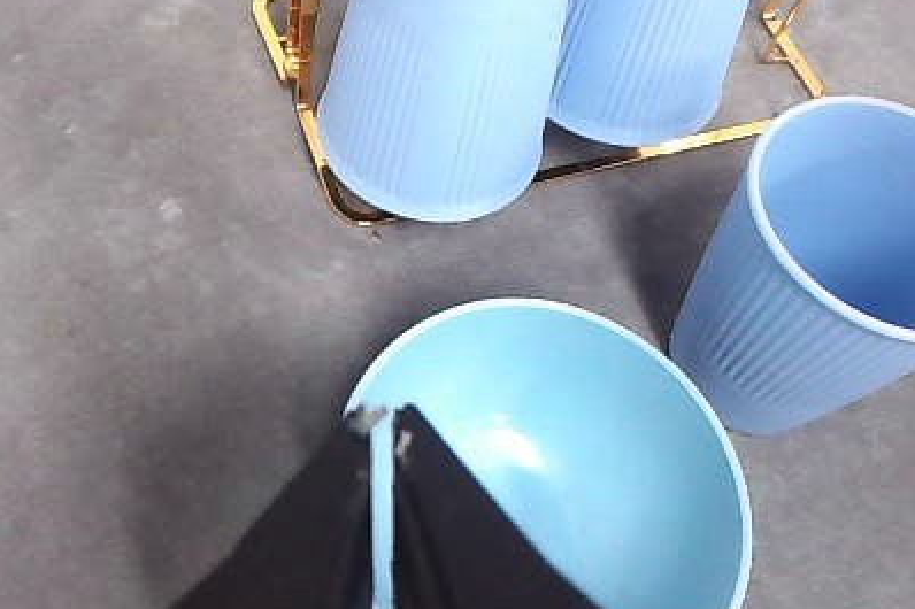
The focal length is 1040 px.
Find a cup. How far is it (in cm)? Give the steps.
Position in the image: (780, 341)
Edges: (771, 123), (895, 379)
Size in the image = √((895 - 771)² + (379 - 123)²) = 284 px
Actual size ≈ 8.3 cm
Depth = focal length × actual size / size in the image = 1040 × 8.3 / 284 = 30.4 cm
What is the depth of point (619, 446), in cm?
33.8
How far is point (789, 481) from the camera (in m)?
0.37
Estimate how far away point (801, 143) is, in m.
0.33
